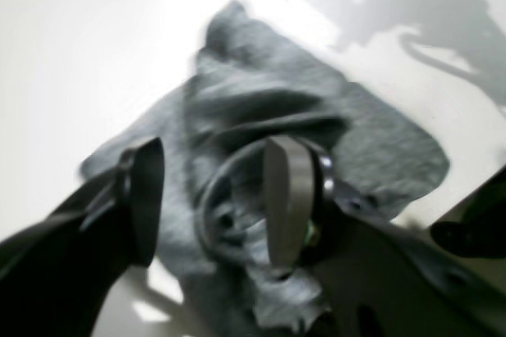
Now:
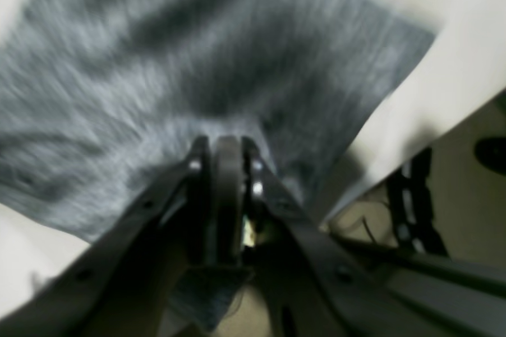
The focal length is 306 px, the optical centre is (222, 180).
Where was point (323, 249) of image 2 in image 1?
on the gripper
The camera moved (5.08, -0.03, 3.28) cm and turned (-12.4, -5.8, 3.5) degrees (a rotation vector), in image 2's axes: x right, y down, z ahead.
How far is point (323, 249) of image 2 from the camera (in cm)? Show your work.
Same point in image 1: it moves with the camera, so can't triangulate
Estimated depth ≈ 7.0 cm
